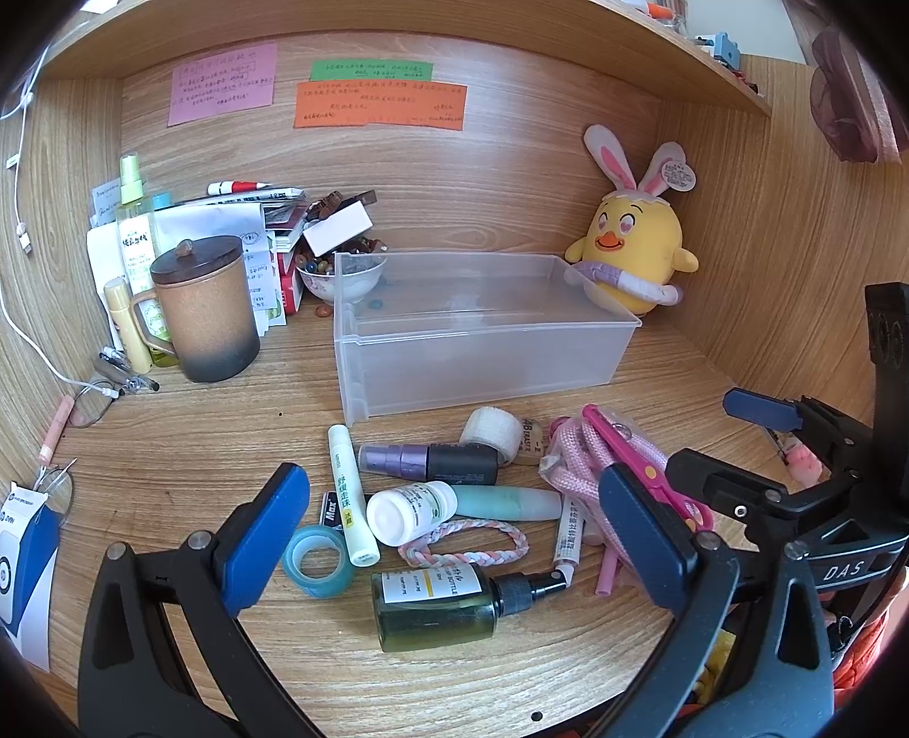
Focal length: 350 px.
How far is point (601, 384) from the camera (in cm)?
32.3
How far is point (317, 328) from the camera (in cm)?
35.2
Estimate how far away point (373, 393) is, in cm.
24.2
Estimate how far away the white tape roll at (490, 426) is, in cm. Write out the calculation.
Physical size ≈ 3.8 cm
Edges: (467, 420), (519, 446)
Size in pixels = √((519 − 467)² + (446 − 420)²) = 58 px
Distance from the camera = focal length × physical size / size in pixels = 350 × 3.8 / 58 = 22.9 cm
